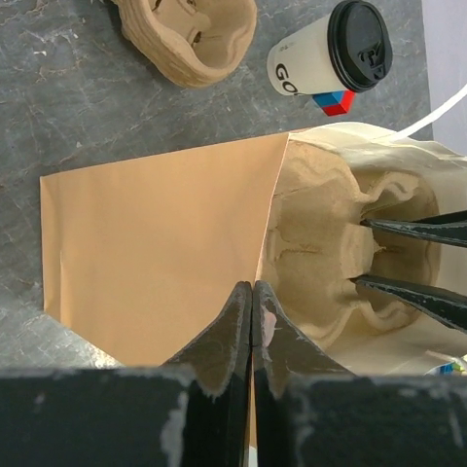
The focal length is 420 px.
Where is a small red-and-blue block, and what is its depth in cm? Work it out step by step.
Position in the image: (334, 102)
Endpoints: (319, 106), (352, 101)
Span in pixels = sqrt((352 - 319)^2 + (106 - 101)^2) = 33 px
Actual span: about 4.3 cm
Distance from the camera = focal length * actual span / span in pixels = 420 * 4.3 / 33 = 54.7 cm
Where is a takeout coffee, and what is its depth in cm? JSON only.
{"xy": [330, 51], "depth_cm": 40.5}
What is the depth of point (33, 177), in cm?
33.4
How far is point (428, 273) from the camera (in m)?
0.27
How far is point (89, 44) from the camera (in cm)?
35.6
